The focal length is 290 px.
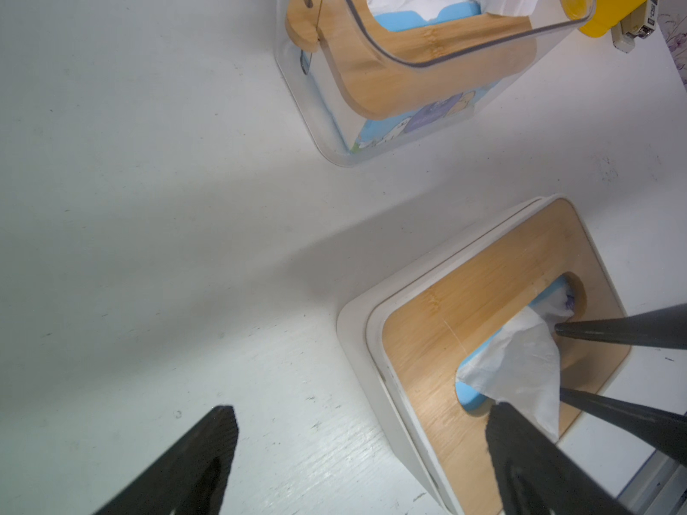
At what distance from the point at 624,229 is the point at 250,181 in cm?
40.9

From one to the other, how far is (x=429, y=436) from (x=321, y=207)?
15.2cm

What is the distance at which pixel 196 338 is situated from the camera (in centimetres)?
18.5

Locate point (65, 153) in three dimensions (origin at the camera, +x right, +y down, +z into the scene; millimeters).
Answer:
(-163, -57, 181)

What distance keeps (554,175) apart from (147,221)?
368 millimetres

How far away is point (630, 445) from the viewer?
0.888 feet

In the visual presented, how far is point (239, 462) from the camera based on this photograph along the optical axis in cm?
18.2

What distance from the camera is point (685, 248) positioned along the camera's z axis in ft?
1.131

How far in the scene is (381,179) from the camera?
23.5cm

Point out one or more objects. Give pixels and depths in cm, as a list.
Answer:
- flat bamboo lid (469, 289): 15.8 cm

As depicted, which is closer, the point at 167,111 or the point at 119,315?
the point at 119,315

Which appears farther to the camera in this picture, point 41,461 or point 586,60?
point 586,60

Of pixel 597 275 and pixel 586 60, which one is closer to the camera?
pixel 597 275

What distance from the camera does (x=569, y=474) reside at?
60 millimetres

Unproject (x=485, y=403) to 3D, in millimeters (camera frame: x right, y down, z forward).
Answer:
(80, 77, 157)

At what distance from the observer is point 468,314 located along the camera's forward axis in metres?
0.156

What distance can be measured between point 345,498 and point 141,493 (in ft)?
0.563

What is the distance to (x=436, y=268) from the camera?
0.162 meters
